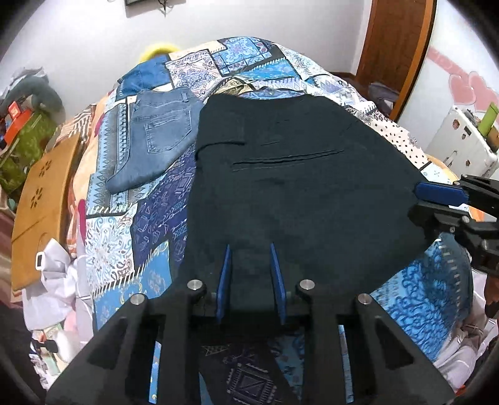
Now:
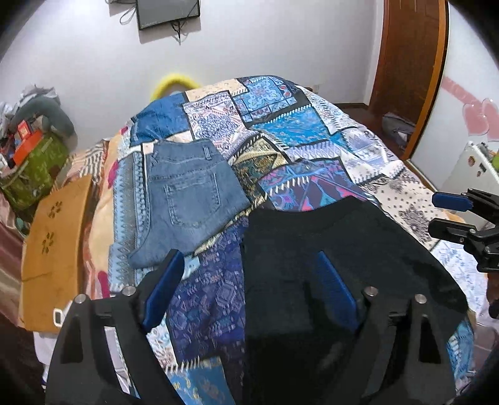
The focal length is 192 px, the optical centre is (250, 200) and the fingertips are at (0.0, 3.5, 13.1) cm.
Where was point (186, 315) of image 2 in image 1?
[148, 217]
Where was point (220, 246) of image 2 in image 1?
[186, 155]
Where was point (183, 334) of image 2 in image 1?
[143, 236]
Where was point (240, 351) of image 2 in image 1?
[187, 225]
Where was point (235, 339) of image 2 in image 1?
[184, 217]
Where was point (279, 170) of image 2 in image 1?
[244, 95]
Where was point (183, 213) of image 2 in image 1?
[159, 142]
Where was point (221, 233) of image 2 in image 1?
[189, 147]
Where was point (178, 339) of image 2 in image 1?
[138, 243]
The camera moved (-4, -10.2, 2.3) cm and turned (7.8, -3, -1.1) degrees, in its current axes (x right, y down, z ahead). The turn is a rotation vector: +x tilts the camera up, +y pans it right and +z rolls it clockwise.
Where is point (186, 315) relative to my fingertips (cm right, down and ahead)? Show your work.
Same point in image 1: (148, 217)
Lens distortion: too large to triangulate
Estimated depth ≈ 21.5 cm
Right of the camera ≈ -8.7 cm
Down from the camera ≈ 15.4 cm
Offset = (right, down, depth) - fingertips = (-8.7, 15.4, 21.5) - (0.0, 3.5, 13.1) = (-8.7, 11.9, 8.4) cm
If I closed now, would that point be between the fingertips? no
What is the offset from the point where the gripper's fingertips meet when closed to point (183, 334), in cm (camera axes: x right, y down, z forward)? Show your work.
Same point in image 1: (143, 236)
Lens distortion: too large to triangulate
Estimated depth ≈ 19.6 cm
Right of the camera ≈ -8.8 cm
Down from the camera ≈ 17.5 cm
Offset = (right, down, depth) - fingertips = (-8.8, 17.5, 19.6) - (0.0, 3.5, 13.1) = (-8.8, 14.0, 6.5) cm
If I closed now, would that point be between the fingertips? no
